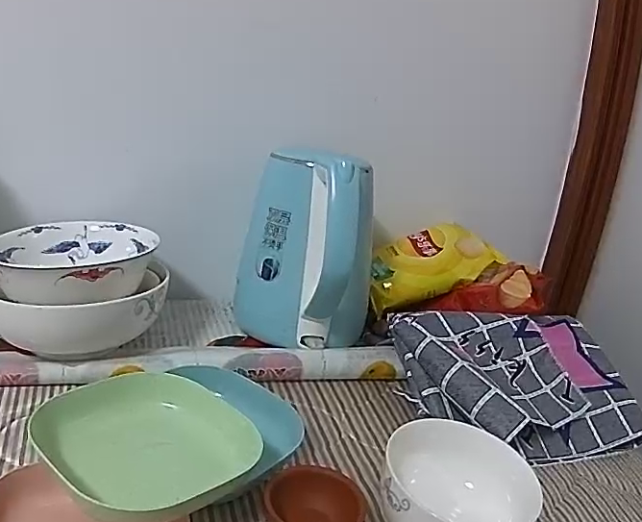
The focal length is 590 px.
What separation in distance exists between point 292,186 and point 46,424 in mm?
327

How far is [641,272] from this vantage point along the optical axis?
0.74 meters

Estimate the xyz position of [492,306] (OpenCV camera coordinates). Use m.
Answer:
(0.198, 0.045, 0.666)

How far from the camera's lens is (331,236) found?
52.4 centimetres

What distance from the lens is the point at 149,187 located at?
2.157 ft

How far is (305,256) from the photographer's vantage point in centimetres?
58.0

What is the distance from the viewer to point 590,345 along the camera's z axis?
649mm

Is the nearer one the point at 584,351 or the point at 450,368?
the point at 450,368

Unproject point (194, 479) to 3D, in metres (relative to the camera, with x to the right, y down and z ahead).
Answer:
(-0.083, 0.142, 0.362)

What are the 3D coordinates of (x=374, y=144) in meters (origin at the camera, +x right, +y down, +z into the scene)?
(0.068, -0.148, 0.733)

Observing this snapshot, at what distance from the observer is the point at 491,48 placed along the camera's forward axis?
73.8 centimetres

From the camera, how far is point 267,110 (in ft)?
2.22

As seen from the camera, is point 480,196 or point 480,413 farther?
point 480,196

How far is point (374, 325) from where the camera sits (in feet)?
2.24

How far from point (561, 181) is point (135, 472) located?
2.410 feet

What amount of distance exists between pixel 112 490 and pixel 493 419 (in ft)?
1.04

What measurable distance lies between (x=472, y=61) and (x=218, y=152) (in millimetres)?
350

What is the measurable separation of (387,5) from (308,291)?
376 millimetres

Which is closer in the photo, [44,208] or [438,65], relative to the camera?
[44,208]

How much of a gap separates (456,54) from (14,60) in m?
0.52

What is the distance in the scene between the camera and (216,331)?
0.64 metres

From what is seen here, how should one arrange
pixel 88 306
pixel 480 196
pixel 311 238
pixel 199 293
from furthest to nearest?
pixel 480 196 > pixel 199 293 > pixel 311 238 > pixel 88 306

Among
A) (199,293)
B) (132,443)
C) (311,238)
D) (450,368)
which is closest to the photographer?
(132,443)
